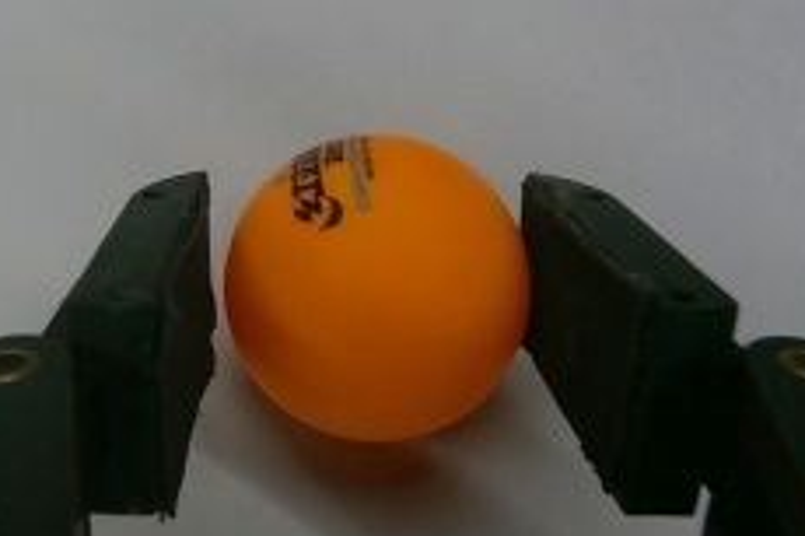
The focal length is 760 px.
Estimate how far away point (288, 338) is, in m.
0.080
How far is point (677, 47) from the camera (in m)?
0.144
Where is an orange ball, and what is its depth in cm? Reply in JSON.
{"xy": [376, 285], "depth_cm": 7.8}
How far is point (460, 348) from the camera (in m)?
0.079
